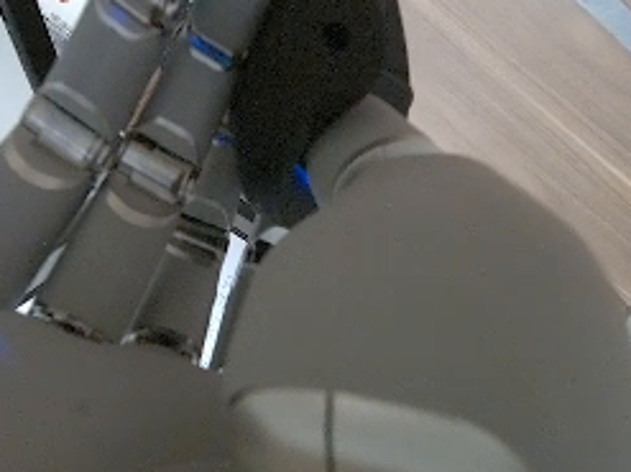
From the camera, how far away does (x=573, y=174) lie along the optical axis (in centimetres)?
44.5

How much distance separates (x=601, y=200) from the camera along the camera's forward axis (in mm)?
462

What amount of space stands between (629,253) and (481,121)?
193 millimetres

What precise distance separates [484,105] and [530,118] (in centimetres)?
3.4

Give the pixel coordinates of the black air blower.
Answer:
(323, 57)

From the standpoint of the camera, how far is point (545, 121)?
0.396m

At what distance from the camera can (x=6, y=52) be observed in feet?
6.369

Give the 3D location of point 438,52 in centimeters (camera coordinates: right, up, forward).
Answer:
(8.0, 11.4, 38.6)

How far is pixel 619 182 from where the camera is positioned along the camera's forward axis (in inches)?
16.55

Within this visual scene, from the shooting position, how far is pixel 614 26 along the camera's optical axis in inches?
11.20

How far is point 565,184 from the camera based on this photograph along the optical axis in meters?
0.470

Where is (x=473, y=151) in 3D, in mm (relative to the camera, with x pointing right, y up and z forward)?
(133, 68, 503)

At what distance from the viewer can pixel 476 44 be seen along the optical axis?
357 mm
